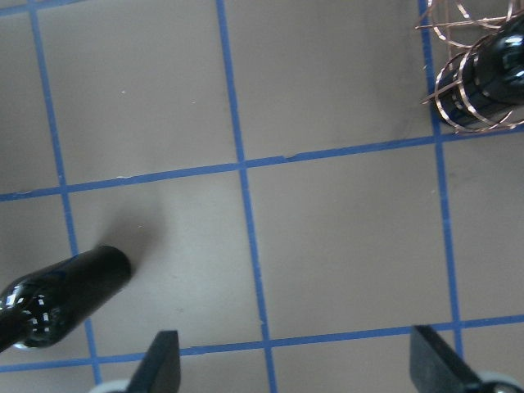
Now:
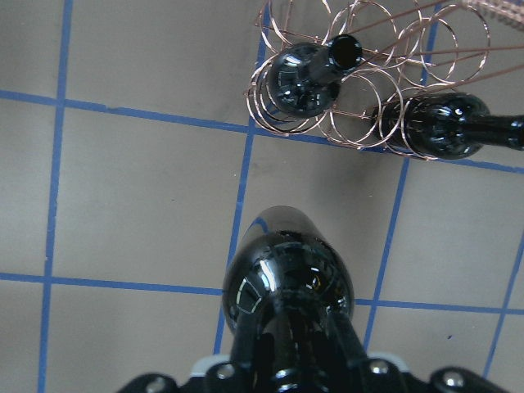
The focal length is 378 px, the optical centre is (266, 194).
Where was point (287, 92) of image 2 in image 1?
[520, 73]
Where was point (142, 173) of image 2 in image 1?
[334, 214]
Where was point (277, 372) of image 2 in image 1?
moved
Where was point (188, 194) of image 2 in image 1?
[386, 224]
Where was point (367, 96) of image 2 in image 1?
out of view
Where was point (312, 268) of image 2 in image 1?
out of view
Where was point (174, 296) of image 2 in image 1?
[397, 340]
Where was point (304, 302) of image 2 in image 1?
moved
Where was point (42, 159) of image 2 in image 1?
[238, 224]
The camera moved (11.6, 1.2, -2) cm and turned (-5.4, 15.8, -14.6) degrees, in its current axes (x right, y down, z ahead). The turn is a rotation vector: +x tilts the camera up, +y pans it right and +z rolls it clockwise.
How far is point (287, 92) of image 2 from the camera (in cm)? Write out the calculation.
In image 1: (520, 73)
Lens distortion: small
Corrected for the turn = (520, 73) rotated by (5.4, -15.8, 14.6) degrees = (417, 101)
Disparity in x = 417 - 287 = 130 px
Pixels from centre = 417 - 266 = 151 px
Depth = (focal length · move right - pixels from centre · move ahead) / disparity = (378 · 11.6 - 151 · (-2)) / 130 = (4384.8 - (-302)) / 130 = 4686.8 / 130 = 36.1 cm
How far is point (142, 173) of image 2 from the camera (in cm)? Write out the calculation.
In image 1: (334, 214)
Lens distortion: small
Corrected for the turn = (334, 214) rotated by (5.4, -15.8, 14.6) degrees = (227, 182)
Disparity in x = 227 - 142 = 85 px
Pixels from centre = 227 - 266 = -39 px
Depth = (focal length · move right - pixels from centre · move ahead) / disparity = (378 · 11.6 - (-39) · (-2)) / 85 = (4384.8 - 78) / 85 = 4306.8 / 85 = 50.7 cm
